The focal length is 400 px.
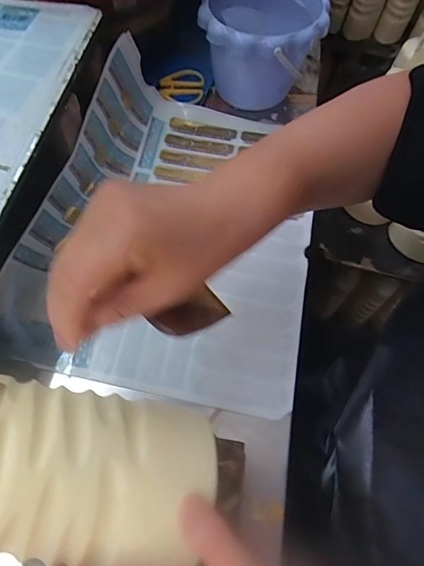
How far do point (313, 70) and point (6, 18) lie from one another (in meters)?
0.43

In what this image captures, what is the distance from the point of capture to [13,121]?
0.37m

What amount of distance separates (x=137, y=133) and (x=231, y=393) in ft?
1.18

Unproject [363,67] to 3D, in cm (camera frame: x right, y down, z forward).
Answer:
(38.6, -55.3, 112.4)

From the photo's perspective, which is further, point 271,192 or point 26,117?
point 26,117

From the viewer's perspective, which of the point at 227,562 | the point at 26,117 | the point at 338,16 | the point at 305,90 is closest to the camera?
the point at 227,562

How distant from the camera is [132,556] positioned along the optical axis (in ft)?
0.75

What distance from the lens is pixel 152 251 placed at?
0.20 m

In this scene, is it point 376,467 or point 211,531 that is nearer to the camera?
point 211,531

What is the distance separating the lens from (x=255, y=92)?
57.8 centimetres

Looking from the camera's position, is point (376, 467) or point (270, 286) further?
point (270, 286)

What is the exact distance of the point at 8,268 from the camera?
41.5 cm

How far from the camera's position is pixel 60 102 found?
398mm

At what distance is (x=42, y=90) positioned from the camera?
1.288 feet

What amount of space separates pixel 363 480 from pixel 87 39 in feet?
1.57

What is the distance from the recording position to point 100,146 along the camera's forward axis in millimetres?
485

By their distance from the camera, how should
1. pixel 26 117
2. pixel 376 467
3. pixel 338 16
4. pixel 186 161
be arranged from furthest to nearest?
pixel 338 16
pixel 186 161
pixel 26 117
pixel 376 467

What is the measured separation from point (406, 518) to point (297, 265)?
10.98 inches

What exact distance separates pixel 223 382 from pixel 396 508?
0.19 metres

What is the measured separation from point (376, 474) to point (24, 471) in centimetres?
21.3

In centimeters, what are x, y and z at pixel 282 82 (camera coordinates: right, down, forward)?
(8.5, -25.3, 54.2)

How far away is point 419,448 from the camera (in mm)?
238

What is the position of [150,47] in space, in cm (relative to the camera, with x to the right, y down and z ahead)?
(-9.5, -34.4, 61.2)
